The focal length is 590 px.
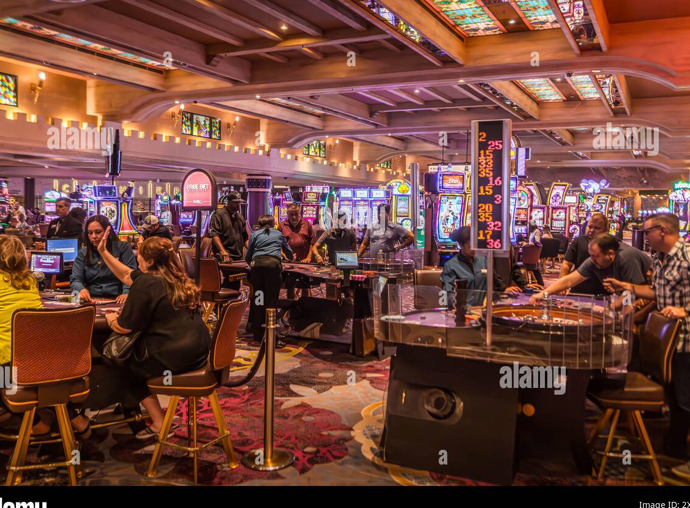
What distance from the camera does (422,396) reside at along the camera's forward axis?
3375 millimetres

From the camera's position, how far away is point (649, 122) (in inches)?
469

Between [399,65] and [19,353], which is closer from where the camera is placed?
[19,353]

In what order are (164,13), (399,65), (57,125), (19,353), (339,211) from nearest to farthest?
(19,353) → (164,13) → (399,65) → (57,125) → (339,211)

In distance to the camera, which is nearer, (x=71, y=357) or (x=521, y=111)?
(x=71, y=357)

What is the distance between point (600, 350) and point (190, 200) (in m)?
3.78

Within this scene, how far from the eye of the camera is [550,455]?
3.30 m

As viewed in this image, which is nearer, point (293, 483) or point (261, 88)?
point (293, 483)

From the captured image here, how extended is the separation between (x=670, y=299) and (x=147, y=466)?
3223 millimetres

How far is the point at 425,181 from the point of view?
1136 centimetres

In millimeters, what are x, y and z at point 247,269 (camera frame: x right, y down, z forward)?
(-1170, 184, 7099)

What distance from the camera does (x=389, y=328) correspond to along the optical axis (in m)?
3.29

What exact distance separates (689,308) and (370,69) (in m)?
6.10

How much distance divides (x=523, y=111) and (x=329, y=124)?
5.05 meters

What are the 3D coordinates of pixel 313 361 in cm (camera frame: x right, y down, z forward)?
(-31, 106, 580)

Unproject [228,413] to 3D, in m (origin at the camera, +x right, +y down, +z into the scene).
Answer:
(-0.84, 1.16, 4.29)

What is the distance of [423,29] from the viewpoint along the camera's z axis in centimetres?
657

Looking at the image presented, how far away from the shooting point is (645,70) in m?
7.20

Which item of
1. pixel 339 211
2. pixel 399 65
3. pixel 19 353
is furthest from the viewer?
pixel 339 211

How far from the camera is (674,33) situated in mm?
6886

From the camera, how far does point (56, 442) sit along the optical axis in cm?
334

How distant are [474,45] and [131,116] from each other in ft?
20.7

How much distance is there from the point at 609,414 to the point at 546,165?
20897mm
